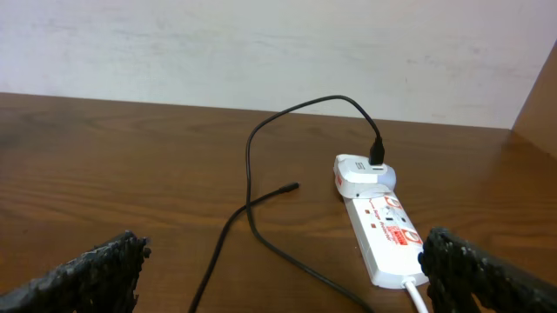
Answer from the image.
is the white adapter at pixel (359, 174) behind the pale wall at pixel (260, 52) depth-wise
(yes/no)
No
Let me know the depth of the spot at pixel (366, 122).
Around 61.1 centimetres
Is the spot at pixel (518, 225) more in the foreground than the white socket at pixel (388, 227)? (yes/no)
No
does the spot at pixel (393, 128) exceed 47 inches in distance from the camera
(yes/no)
No
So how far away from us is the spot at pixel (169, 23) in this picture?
Around 52.9 centimetres
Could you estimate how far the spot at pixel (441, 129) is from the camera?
Around 60.8 centimetres
